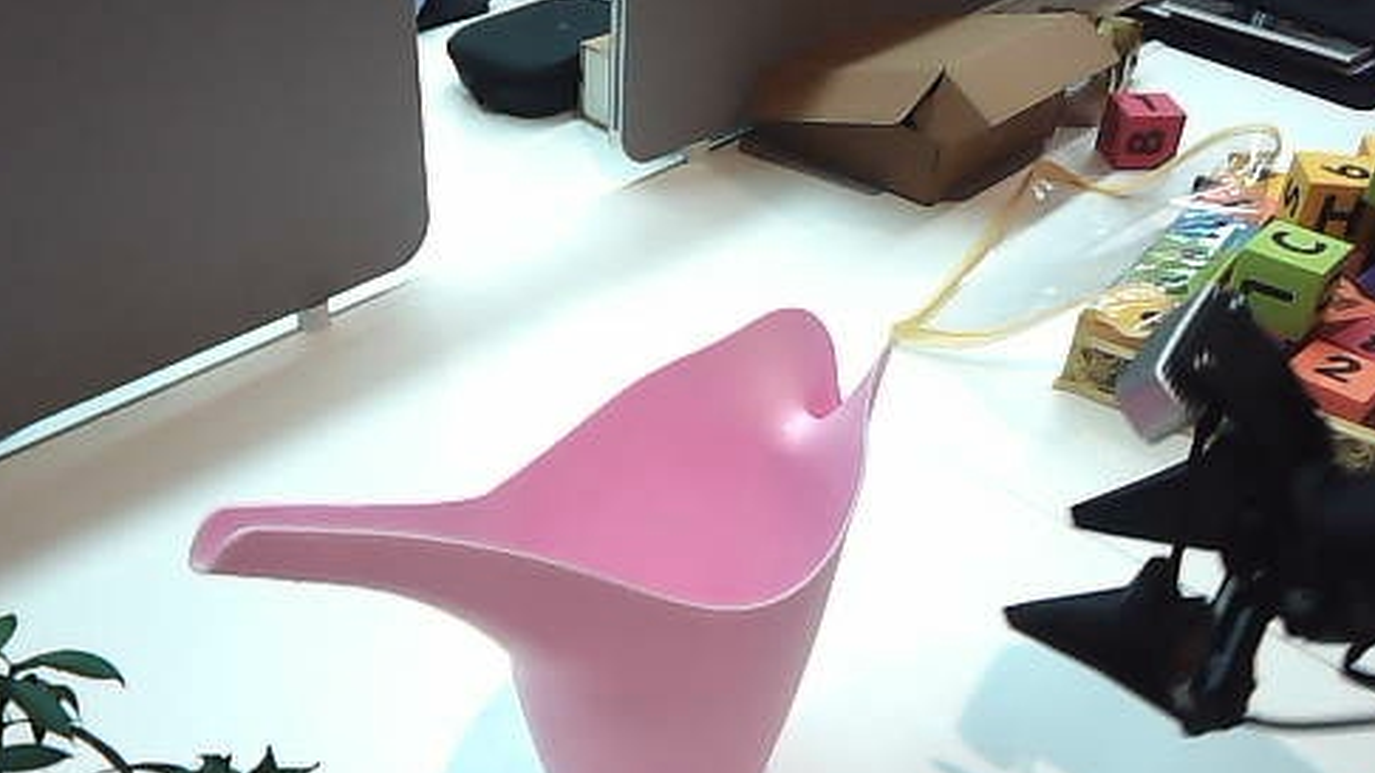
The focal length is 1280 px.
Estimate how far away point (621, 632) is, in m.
0.431
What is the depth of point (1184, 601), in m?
0.484
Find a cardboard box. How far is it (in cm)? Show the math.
Pixel: (935, 114)
Opposite edges: (768, 152), (1090, 78)
Size in the image = √((1090 − 768)² + (152 − 78)²) = 330 px
Physical size ≈ 27.7 cm
Distance = focal length × physical size / size in the image = 1280 × 27.7 / 330 = 107.4 cm
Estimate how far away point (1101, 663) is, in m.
0.484
